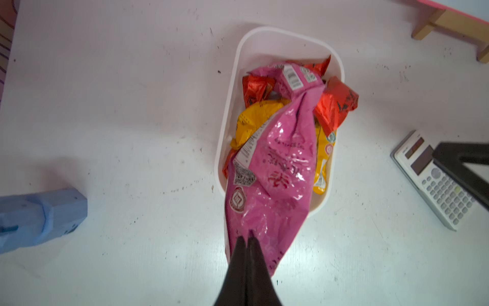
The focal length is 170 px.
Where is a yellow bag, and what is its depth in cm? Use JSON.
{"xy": [325, 141], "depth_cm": 22.4}
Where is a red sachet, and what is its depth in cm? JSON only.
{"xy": [338, 100], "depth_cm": 20.4}
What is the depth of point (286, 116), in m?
0.104
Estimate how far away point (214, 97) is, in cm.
29.4
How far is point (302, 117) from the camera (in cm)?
10.5
